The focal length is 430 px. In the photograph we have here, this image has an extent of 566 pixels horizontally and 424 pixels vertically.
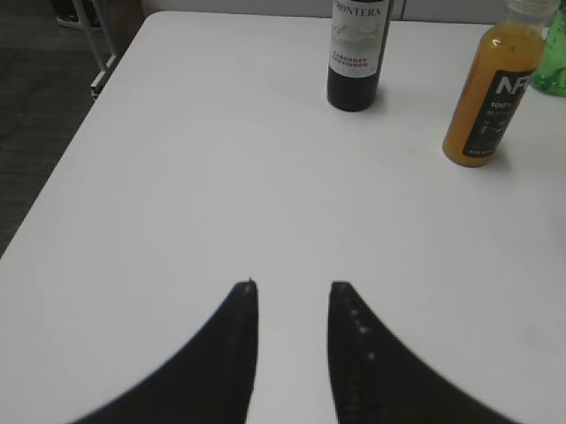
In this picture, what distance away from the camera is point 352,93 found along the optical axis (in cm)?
49.8

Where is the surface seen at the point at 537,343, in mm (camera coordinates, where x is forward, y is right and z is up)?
(334, 192, -110)

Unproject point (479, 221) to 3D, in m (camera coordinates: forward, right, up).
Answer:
(0.410, 0.182, -0.020)

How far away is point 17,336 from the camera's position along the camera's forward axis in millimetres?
348

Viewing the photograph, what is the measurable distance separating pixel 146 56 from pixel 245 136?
0.776 ft

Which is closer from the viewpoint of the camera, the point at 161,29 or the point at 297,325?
the point at 297,325

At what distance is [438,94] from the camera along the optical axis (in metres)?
0.540

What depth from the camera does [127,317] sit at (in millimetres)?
356

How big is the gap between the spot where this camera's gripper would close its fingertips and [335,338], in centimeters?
1.9

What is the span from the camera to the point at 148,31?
670 mm

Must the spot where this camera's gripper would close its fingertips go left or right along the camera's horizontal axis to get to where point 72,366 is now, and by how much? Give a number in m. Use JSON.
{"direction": "left", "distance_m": 0.163}

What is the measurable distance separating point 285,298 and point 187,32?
474 millimetres

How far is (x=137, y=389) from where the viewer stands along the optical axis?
0.231 feet

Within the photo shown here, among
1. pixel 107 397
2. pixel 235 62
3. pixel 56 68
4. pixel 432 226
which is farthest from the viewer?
pixel 56 68

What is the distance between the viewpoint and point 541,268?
1.230ft

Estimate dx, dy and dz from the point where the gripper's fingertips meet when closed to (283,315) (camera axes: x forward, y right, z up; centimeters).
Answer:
(23.3, -0.4, -6.2)

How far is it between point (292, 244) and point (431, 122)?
0.772ft

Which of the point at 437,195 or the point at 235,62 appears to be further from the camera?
the point at 235,62

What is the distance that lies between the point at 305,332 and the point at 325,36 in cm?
45.5

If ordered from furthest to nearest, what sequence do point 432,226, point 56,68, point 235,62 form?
point 56,68
point 235,62
point 432,226

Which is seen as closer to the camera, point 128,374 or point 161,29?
point 128,374

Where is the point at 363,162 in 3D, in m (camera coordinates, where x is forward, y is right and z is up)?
(0.467, 0.083, 0.040)

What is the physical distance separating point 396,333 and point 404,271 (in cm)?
5.8

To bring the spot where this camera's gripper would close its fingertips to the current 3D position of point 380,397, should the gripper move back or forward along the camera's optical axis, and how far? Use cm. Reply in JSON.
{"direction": "back", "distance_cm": 5.2}

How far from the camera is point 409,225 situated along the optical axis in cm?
40.9

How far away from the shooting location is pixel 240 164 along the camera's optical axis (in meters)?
0.469

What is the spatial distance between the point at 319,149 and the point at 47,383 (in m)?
0.328
